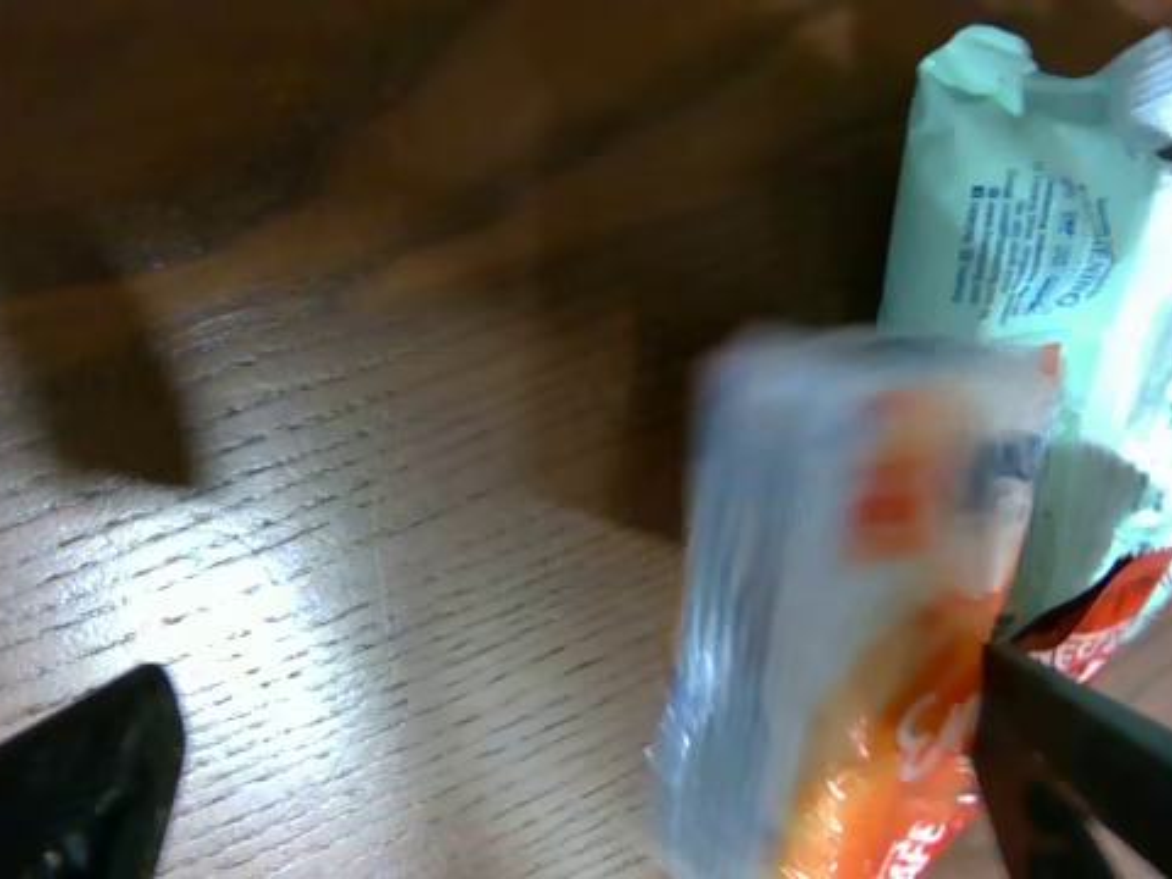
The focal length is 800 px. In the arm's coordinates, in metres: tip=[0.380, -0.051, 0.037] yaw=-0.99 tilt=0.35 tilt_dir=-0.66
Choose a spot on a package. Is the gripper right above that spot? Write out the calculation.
Package: at (1119, 203)
Going straight down, the gripper lands at: (468, 554)
Gap right in the picture ≈ 0.094 m
Gap up in the picture ≈ 0.059 m
Picture right, in the arm's axes = (cos(yaw), sin(yaw)) = (cos(-0.99), sin(-0.99)) = (0.549, -0.836)
Picture up, in the arm's axes = (-sin(yaw), cos(yaw)) = (0.836, 0.549)
Move = gap right × picture right + gap up × picture up = 0.094 × (0.549, -0.836) + 0.059 × (0.836, 0.549) = (0.101, -0.046) m
New position = tip + move = (0.380, -0.051) + (0.101, -0.046) = (0.481, -0.097) m
Distance to move = √(0.101² + (-0.046)²) = 0.111 m
Lined up (within 0.02 m)? 0.111 ≥ 0.02, so no
